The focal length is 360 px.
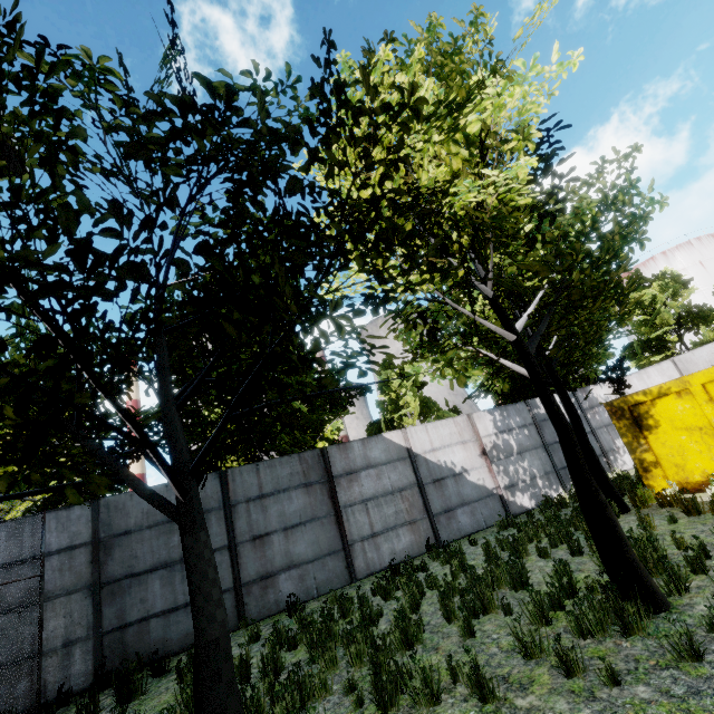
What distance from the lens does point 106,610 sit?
788 cm

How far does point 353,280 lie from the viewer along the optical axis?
16.5ft

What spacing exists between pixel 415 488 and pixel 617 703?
8.48 meters

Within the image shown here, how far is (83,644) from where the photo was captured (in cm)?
758

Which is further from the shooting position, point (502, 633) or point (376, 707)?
point (502, 633)

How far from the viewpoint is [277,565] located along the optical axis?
9.29 m

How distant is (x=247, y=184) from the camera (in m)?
4.02

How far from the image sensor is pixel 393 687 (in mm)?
3883

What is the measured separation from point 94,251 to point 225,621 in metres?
3.67

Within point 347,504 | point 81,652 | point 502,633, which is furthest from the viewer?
point 347,504

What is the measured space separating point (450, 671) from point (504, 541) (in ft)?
17.4

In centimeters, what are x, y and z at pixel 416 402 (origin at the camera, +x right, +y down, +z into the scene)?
(328, 248, 1961)

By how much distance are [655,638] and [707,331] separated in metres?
19.5

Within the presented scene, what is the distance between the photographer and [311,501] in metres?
10.2

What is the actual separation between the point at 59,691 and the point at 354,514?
6.93 m

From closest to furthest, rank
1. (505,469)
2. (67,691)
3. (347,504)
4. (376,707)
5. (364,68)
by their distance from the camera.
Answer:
(364,68), (376,707), (67,691), (347,504), (505,469)

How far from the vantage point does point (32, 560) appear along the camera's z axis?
786 centimetres

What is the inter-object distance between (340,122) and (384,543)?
10518 millimetres

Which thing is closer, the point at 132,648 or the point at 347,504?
the point at 132,648

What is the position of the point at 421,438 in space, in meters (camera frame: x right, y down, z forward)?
(2.20, 2.82, 12.26)

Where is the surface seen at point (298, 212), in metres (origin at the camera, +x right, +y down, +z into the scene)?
(-0.66, -1.63, 4.02)

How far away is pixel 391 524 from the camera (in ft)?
35.2

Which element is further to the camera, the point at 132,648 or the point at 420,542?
the point at 420,542
